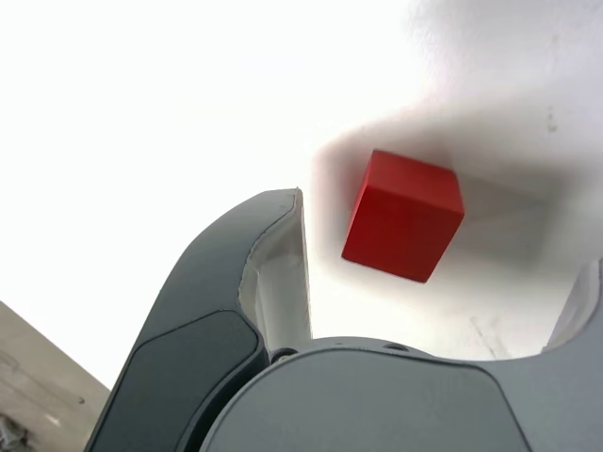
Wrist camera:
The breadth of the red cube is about 1.7 inches.
